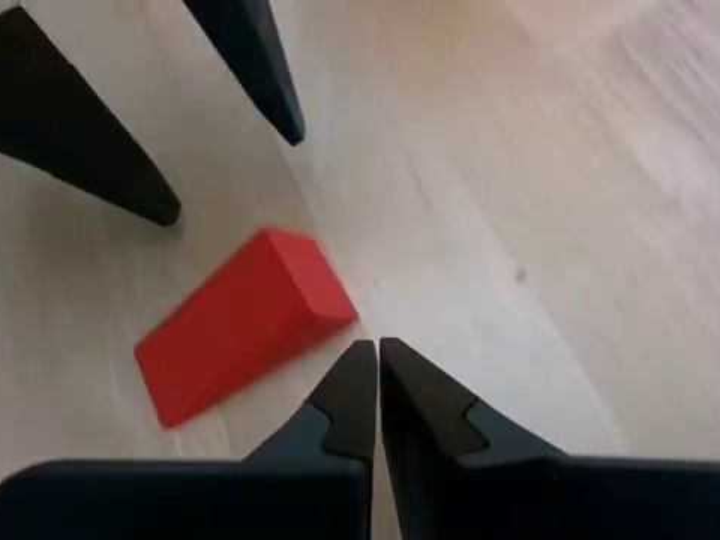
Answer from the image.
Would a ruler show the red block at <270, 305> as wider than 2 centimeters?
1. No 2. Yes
2
